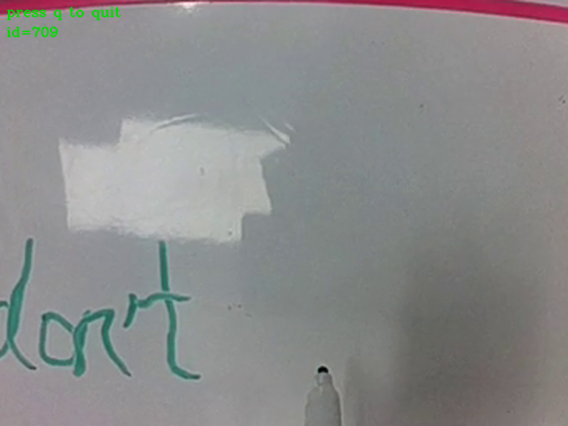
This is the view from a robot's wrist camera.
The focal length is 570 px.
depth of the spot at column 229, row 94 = 17 cm
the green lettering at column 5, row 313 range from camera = 19 cm
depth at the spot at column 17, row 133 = 18 cm
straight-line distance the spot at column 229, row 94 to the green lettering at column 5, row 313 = 11 cm
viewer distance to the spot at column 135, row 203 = 18 cm
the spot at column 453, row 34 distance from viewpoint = 16 cm
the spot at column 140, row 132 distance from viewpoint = 18 cm
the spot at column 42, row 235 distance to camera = 18 cm
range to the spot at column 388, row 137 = 17 cm
